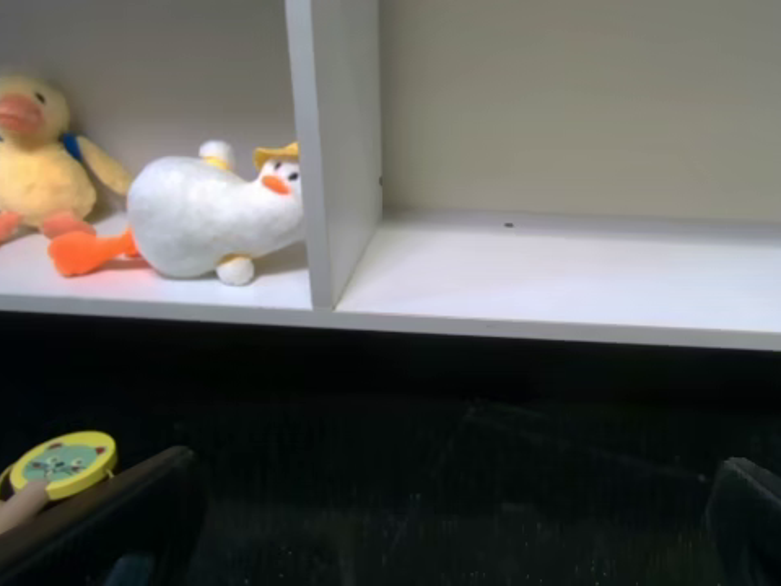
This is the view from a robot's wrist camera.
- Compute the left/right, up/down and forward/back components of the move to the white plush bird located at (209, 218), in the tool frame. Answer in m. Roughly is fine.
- Left: 0.15 m, then down: 0.03 m, then forward: 0.22 m.
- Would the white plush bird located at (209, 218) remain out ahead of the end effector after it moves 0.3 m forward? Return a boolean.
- False
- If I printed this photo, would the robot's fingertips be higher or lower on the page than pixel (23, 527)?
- Higher.
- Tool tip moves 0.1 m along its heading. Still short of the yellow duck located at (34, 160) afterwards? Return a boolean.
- True
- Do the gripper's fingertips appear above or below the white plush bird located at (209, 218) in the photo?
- Below.
